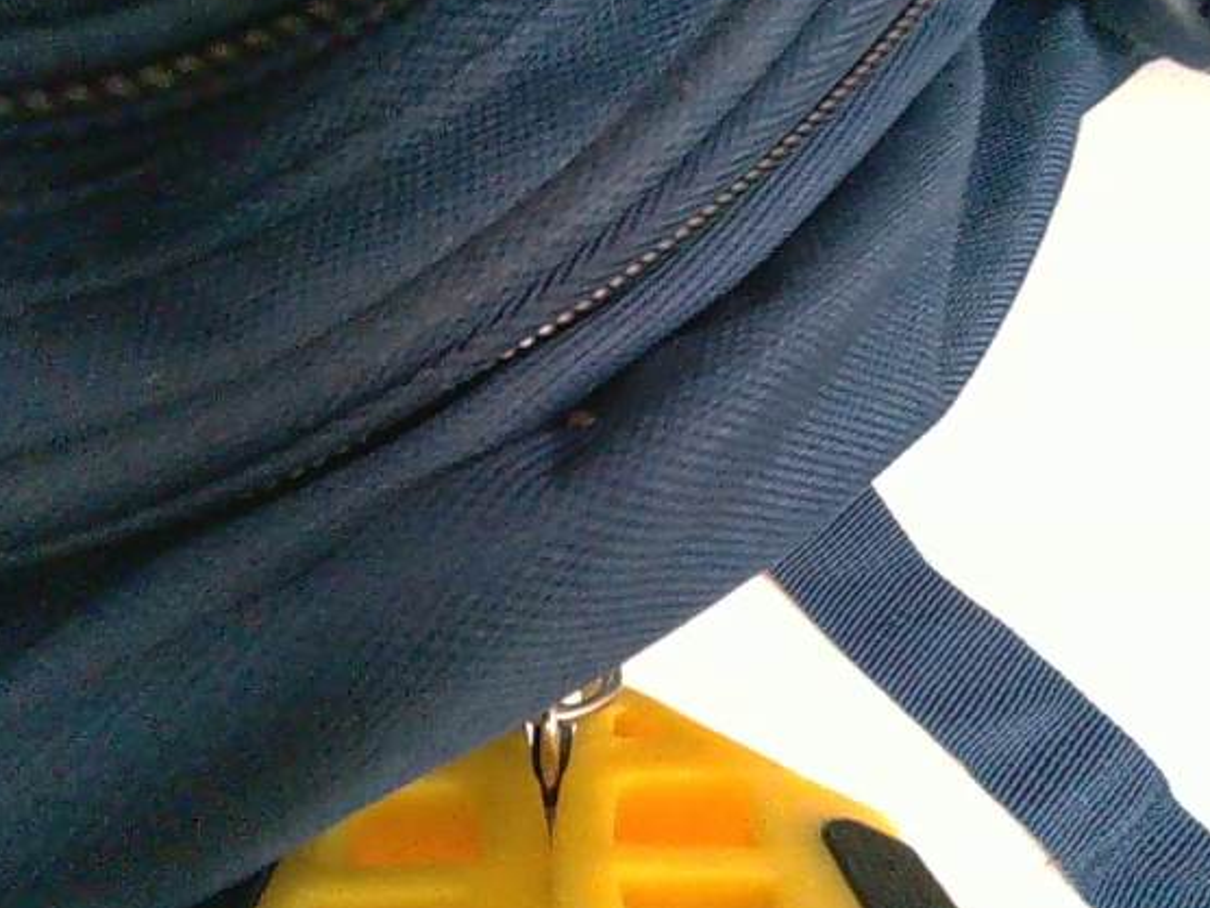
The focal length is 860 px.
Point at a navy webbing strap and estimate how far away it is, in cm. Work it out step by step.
Position in the image: (997, 713)
Edges: (979, 780), (1074, 687)
Apparent span = sqrt((1074 - 979)**2 + (780 - 687)**2) = 133 px
Real span ~ 2.3 cm
Depth = focal length * real span / apparent span = 860 * 2.3 / 133 = 14.9 cm
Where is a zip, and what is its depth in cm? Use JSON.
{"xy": [712, 214], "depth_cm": 7.3}
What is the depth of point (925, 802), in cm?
14.2
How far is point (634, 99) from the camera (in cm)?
6.7
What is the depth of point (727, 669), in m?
0.14
